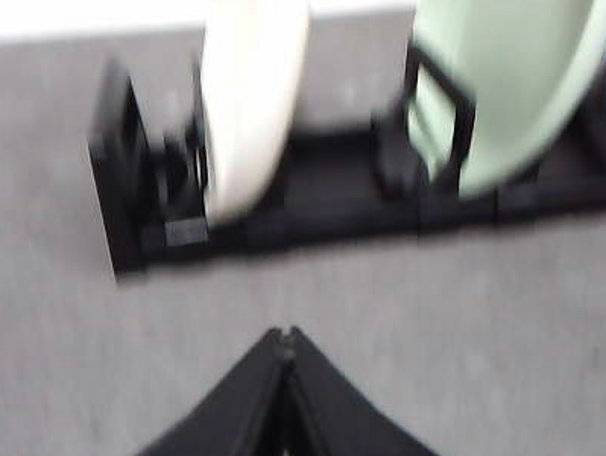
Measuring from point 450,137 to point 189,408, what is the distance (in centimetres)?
23.1

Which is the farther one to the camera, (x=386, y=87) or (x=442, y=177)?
(x=386, y=87)

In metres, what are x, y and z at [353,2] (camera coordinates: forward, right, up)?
(0.750, 0.055, 0.247)

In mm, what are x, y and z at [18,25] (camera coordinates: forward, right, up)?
(705, -295, 211)

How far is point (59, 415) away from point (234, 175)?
0.129 m

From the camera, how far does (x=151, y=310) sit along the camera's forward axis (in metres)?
0.348

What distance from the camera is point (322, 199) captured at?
42.5 cm

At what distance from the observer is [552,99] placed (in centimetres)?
32.1

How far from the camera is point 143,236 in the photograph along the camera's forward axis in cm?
36.7

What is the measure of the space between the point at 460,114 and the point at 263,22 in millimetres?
132

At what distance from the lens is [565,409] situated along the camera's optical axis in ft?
0.955

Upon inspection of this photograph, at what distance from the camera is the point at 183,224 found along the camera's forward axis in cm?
36.8

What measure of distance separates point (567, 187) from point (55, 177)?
0.325 meters

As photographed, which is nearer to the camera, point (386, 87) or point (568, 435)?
point (568, 435)

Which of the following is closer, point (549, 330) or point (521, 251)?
point (549, 330)

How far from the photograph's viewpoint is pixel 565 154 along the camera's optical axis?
0.465 meters

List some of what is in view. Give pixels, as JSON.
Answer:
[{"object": "rack", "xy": [286, 187]}]

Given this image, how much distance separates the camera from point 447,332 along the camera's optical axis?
1.084ft
